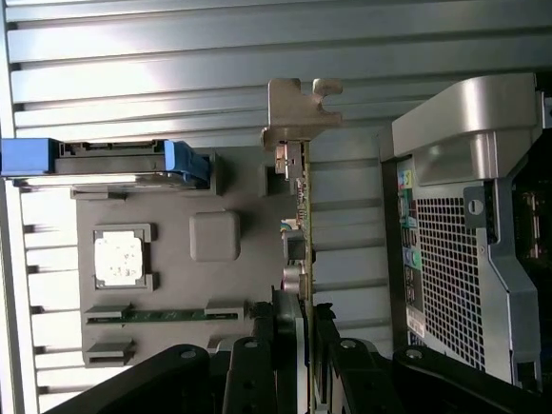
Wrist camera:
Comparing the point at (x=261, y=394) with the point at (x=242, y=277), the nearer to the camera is the point at (x=261, y=394).
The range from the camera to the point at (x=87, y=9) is 0.36m.
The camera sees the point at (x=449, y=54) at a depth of 0.37m.
